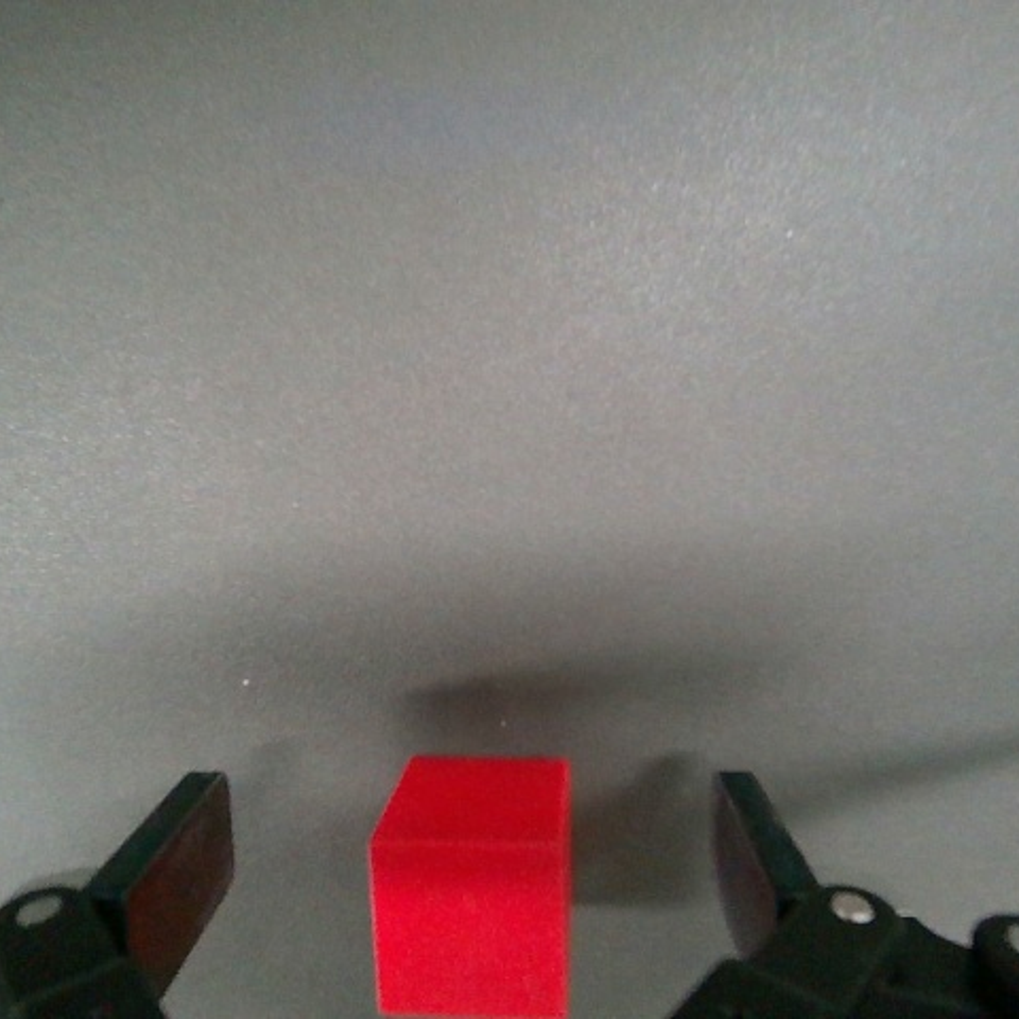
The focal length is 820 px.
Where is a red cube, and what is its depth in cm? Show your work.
Location: (472, 833)
Opposite edges: (371, 885), (569, 889)
Size in pixels = sqrt((569 - 371)^2 + (889 - 885)^2) = 198 px
Physical size: about 3.2 cm
Depth = focal length * physical size / size in pixels = 820 * 3.2 / 198 = 13.3 cm
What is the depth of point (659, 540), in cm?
15.9
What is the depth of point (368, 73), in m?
0.154
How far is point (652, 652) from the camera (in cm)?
16.2
